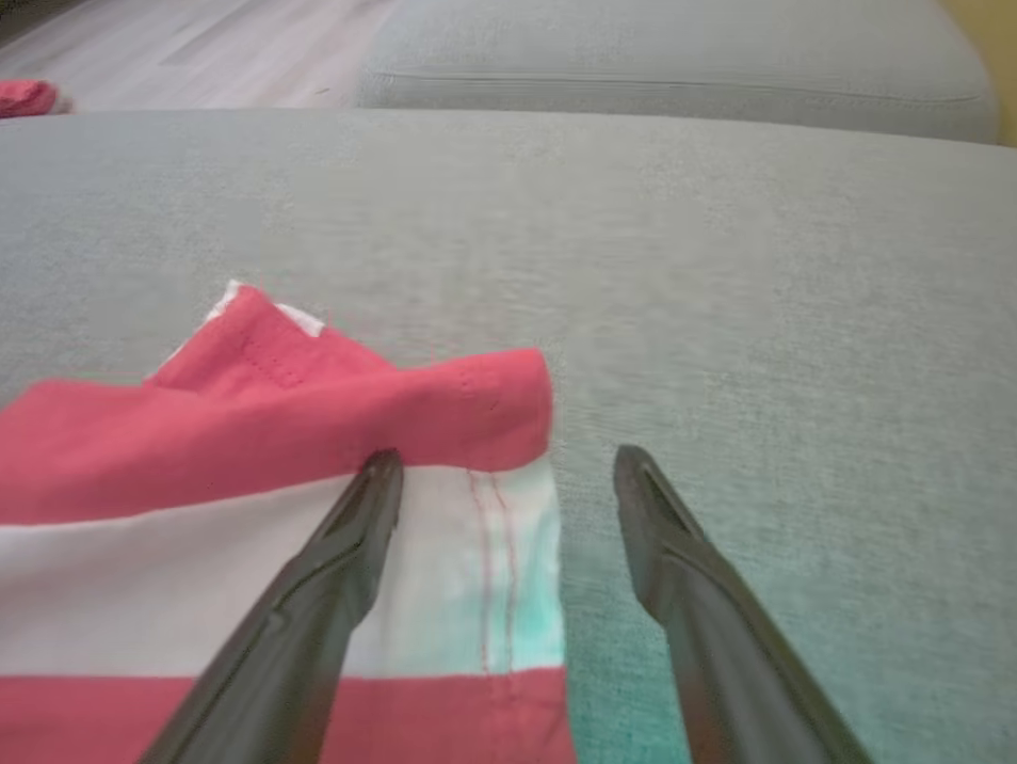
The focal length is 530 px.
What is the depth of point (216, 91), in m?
1.263
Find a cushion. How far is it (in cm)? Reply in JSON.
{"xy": [819, 61], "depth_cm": 38.5}
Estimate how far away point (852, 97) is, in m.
0.380
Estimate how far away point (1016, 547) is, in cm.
12.9
